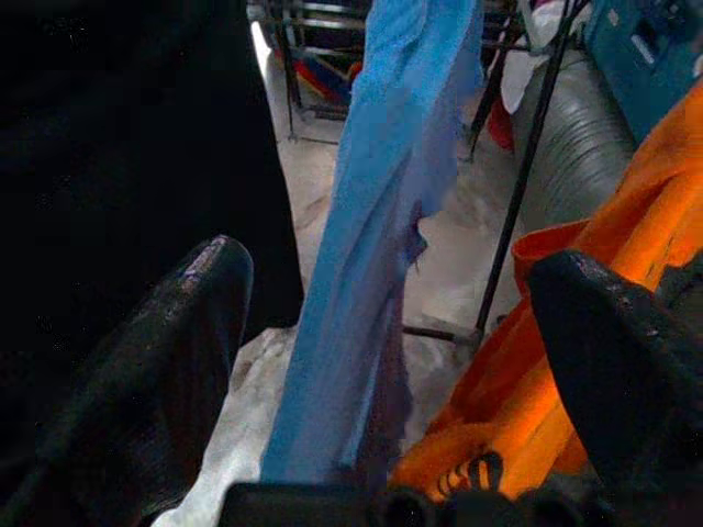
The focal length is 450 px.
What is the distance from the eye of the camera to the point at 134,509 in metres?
0.06

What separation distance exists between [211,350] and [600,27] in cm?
88.6

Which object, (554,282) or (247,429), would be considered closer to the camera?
(554,282)

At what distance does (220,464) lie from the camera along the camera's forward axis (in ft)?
2.35

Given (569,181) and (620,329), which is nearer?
(620,329)

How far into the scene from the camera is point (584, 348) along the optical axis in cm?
8.1

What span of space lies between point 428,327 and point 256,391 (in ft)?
1.14

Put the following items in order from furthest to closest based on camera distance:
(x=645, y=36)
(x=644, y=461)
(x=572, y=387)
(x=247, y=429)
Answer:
(x=247, y=429)
(x=645, y=36)
(x=572, y=387)
(x=644, y=461)

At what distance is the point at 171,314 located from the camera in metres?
0.07

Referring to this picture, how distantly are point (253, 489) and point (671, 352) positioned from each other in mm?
59

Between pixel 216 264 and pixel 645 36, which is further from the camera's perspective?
pixel 645 36

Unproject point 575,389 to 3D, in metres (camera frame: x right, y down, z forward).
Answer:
(0.043, 0.025, 0.085)

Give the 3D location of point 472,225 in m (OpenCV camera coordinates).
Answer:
(0.291, -0.081, 1.063)

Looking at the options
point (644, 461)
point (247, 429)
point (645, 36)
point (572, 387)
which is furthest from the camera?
point (247, 429)

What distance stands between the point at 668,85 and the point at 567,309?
0.62 meters

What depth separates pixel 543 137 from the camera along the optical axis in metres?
0.75

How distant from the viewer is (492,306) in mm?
886

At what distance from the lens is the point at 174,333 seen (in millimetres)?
66

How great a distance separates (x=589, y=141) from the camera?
2.130 feet

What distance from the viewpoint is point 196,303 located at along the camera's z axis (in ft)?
0.24

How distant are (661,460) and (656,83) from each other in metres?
0.67

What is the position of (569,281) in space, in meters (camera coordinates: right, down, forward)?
(0.043, 0.004, 0.088)

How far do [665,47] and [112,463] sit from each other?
2.381ft
